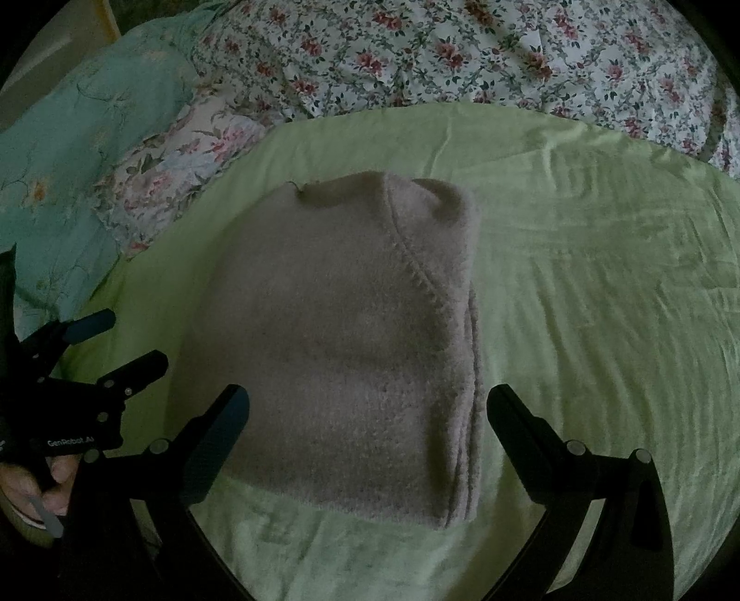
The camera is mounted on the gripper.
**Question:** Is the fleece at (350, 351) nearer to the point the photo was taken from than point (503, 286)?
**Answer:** yes

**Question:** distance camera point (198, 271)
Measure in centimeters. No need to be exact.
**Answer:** 34 cm

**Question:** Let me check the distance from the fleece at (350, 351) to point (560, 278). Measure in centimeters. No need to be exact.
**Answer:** 18 cm

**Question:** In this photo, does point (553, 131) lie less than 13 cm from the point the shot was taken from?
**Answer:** no

